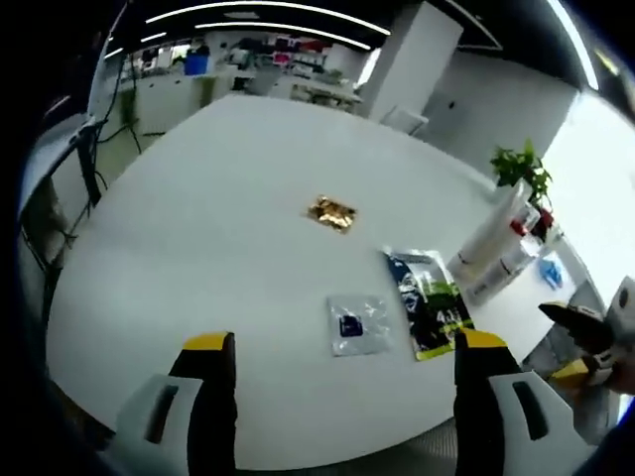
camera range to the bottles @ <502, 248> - 25 cm
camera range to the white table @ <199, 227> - 21 cm
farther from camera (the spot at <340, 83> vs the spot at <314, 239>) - the spot at <340, 83>
